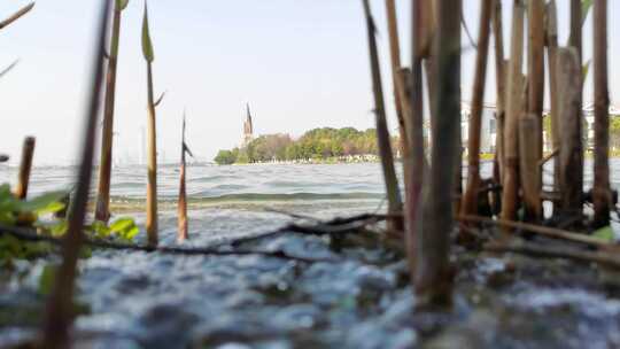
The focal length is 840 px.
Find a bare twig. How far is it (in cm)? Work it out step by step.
Pixel: (543, 231)
Edge pixels: (458, 217), (618, 247)
Span in pixels = sqrt((618 - 458)**2 + (247 - 217)**2) = 163 px
Real span ~ 16.5 cm
Depth = focal length * real span / span in pixels = 840 * 16.5 / 163 = 85.0 cm
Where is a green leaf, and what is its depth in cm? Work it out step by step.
Pixel: (44, 203)
Edge pixels: (18, 208), (66, 195)
Span in pixels = sqrt((66 - 18)**2 + (208 - 195)**2) = 50 px
Real span ~ 5.3 cm
Depth = focal length * real span / span in pixels = 840 * 5.3 / 50 = 89.0 cm
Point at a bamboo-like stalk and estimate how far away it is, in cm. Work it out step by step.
Pixel: (570, 132)
Edge pixels: (568, 47), (572, 216)
Span in pixels = sqrt((572 - 568)**2 + (216 - 47)**2) = 169 px
Real span ~ 20.4 cm
Depth = focal length * real span / span in pixels = 840 * 20.4 / 169 = 101.4 cm
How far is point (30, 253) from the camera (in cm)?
95.4
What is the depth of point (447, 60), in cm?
73.9
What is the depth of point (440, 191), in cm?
75.1
